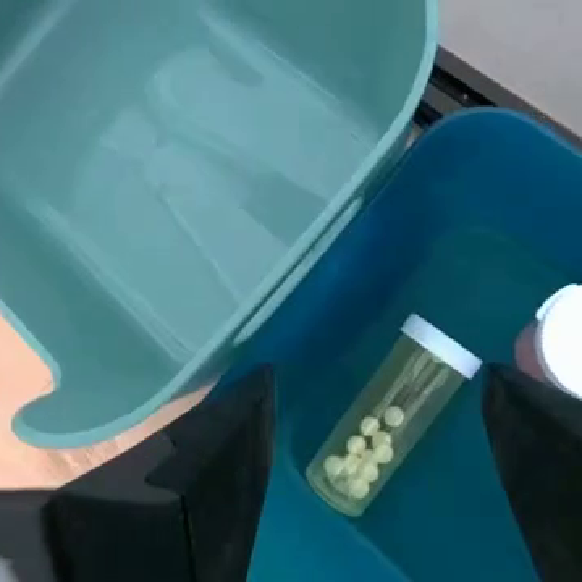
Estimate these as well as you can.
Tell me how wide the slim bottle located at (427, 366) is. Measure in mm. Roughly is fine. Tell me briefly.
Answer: I'd put it at 23 millimetres.
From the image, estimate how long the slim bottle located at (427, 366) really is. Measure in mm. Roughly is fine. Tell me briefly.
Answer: About 63 millimetres.
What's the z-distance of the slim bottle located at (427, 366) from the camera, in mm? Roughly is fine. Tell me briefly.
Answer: Approximately 156 millimetres.
